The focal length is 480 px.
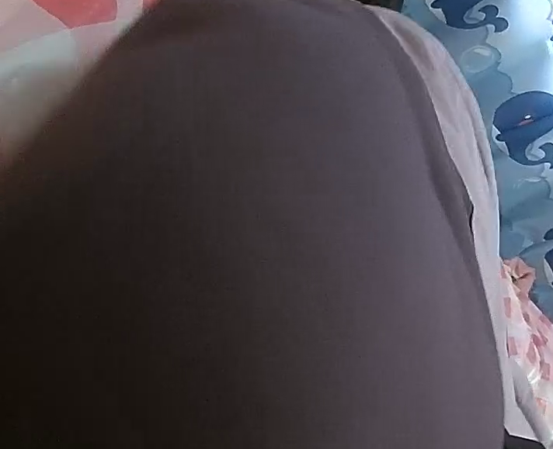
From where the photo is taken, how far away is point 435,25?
111.8cm

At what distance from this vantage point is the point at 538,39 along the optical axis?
3.435 feet

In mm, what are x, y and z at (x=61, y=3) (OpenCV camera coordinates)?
(-79, -84, 153)

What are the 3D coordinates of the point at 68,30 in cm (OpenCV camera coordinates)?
(-7.4, -7.1, 15.2)

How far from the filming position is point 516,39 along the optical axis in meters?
1.06

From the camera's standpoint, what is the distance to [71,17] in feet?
0.52

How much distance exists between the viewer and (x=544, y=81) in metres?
1.10

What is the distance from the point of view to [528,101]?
1.14 metres

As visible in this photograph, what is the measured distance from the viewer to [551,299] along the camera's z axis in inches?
59.49

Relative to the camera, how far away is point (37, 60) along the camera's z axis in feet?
0.43

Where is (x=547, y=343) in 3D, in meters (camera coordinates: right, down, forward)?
(0.823, 0.348, 1.264)

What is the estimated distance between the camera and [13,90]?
11.6 centimetres
